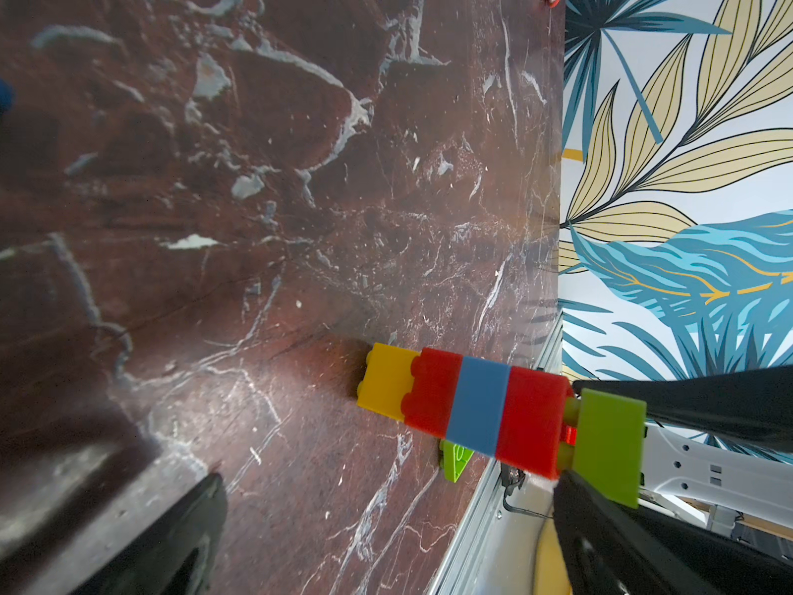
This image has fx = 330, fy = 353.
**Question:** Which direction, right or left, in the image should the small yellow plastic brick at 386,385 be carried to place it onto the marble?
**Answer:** left

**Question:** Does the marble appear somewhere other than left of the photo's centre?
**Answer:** no

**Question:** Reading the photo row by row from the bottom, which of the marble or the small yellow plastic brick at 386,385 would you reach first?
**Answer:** the small yellow plastic brick

